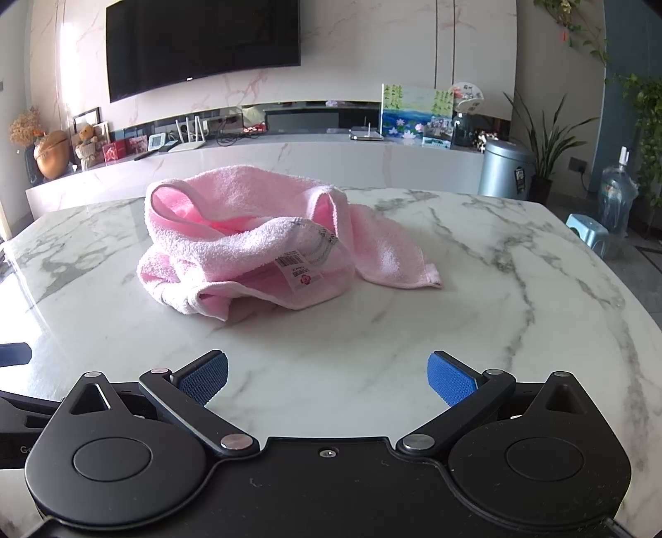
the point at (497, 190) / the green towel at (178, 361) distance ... No green towel visible
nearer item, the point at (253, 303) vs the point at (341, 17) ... The point at (253, 303)
